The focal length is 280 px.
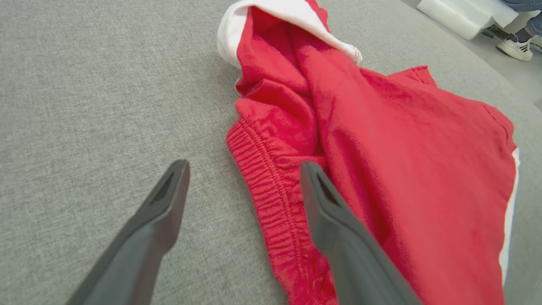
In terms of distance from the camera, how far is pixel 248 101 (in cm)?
16.0

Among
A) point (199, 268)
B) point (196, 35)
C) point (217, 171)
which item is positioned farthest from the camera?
point (196, 35)

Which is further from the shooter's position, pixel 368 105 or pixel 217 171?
pixel 368 105

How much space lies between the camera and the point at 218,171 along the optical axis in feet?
0.507

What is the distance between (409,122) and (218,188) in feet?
0.547

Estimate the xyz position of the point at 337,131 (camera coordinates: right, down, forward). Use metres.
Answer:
(0.036, -0.012, 0.154)

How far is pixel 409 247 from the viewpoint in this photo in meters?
0.125

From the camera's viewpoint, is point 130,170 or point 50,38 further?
point 50,38

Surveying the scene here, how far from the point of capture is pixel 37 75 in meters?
0.147

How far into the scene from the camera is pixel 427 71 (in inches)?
11.52

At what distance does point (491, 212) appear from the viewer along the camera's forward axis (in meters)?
0.219

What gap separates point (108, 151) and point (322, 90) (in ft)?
0.421

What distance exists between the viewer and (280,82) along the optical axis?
6.76 inches

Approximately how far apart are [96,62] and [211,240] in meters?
0.138

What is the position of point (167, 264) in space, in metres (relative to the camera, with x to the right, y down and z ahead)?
(-0.046, 0.051, 0.119)

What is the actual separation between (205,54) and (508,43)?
2255 millimetres

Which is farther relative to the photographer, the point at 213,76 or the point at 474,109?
the point at 474,109

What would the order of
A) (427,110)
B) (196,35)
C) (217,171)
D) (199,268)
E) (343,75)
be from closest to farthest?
(199,268) < (217,171) < (343,75) < (196,35) < (427,110)

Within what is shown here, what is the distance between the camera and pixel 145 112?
0.522ft

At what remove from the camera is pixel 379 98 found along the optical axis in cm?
23.1

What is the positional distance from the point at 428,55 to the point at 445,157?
214 millimetres

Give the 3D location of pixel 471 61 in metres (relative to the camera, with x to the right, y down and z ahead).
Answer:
(0.294, -0.134, 0.434)

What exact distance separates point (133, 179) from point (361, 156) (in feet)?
0.384
